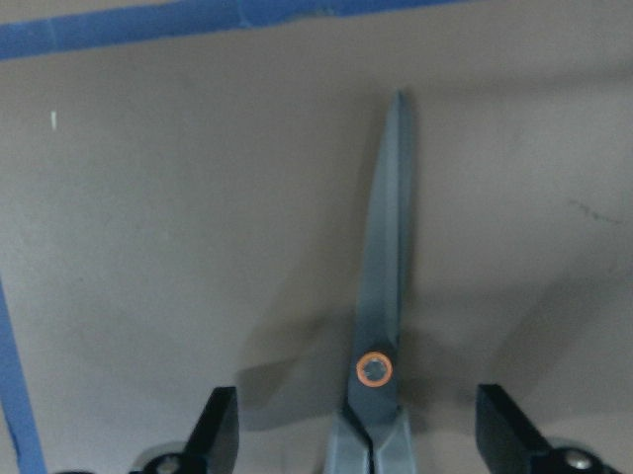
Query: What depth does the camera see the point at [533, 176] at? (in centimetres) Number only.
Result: 13.6
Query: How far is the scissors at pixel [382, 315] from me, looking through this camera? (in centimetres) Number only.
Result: 14.0
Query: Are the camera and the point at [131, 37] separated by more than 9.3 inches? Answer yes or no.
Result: no
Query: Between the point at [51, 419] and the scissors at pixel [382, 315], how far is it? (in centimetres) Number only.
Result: 11.6
